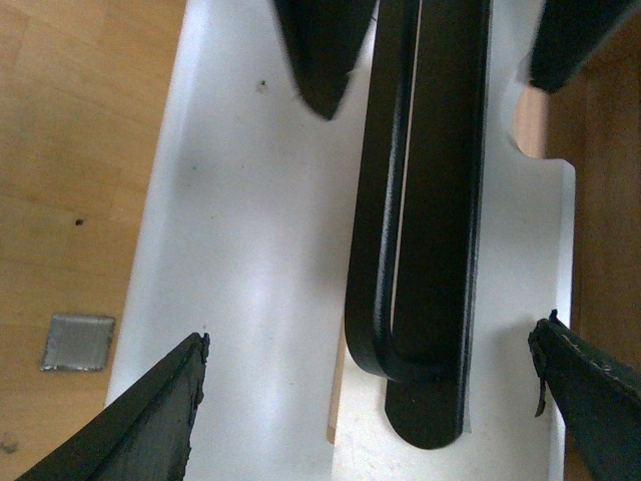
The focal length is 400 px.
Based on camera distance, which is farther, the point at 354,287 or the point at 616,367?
the point at 354,287

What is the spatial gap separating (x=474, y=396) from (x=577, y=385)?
0.029 metres

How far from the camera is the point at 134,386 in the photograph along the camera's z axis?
0.079 metres

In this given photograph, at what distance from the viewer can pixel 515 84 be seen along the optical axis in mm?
119

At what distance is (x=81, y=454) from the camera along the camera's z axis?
0.063 metres

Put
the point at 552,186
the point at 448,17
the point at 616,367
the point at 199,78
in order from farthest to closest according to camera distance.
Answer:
1. the point at 199,78
2. the point at 448,17
3. the point at 552,186
4. the point at 616,367

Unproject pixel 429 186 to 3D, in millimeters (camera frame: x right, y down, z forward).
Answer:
(32, -18, 120)

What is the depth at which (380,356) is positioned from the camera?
0.104m

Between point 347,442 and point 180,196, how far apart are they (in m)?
0.174

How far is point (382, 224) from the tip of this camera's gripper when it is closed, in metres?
0.029

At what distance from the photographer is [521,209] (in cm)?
10.7

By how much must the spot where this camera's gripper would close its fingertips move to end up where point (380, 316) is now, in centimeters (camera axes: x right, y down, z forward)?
(0.7, -0.4, 0.2)

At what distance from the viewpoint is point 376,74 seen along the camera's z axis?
0.122 m

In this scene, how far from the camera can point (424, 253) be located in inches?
4.65

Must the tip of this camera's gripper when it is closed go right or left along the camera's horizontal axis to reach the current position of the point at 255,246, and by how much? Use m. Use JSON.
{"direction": "left", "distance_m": 0.052}

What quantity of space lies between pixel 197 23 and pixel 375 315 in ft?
0.820

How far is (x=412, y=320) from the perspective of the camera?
0.119m

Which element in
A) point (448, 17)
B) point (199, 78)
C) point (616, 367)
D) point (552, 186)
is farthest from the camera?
point (199, 78)

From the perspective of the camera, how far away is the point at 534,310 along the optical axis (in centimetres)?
10.1

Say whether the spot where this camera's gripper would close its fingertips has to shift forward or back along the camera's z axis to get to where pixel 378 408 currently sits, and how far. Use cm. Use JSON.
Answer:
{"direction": "forward", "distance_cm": 3.2}

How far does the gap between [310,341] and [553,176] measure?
0.734ft

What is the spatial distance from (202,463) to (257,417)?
0.043m

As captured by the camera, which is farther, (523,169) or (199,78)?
(199,78)

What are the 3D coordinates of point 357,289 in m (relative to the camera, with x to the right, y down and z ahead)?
(0.009, 0.012, 0.105)

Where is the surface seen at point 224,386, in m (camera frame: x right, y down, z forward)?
(-0.061, 0.089, 0.252)

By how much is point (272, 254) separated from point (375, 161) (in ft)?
0.586
